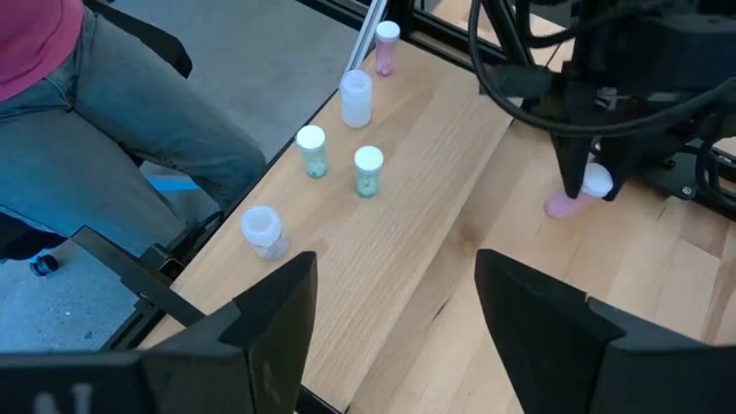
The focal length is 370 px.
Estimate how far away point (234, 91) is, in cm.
155.7
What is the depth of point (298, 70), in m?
1.613
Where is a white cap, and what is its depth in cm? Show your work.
Location: (259, 220)
Endpoints: (240, 225), (281, 225)
Span in pixels = 281 - 240 = 41 px
Physical span ≈ 3.3 cm
Depth = focal length * physical span / span in pixels = 370 * 3.3 / 41 = 29.8 cm
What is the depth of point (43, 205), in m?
0.649
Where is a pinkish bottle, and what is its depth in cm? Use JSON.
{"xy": [599, 183], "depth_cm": 28.6}
